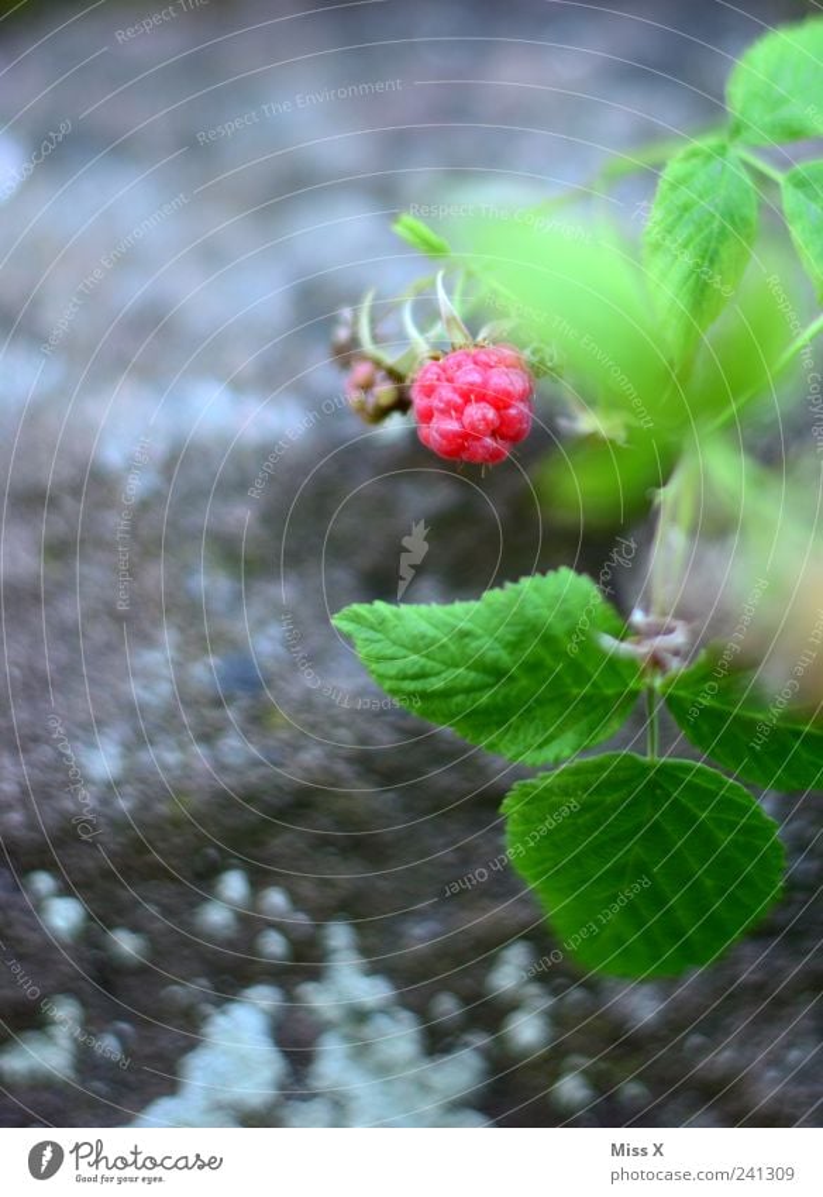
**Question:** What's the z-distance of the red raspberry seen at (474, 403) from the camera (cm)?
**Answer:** 23.7

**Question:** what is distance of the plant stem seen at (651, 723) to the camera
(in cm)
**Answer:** 24.4

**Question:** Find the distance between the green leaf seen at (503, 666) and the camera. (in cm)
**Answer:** 23.5

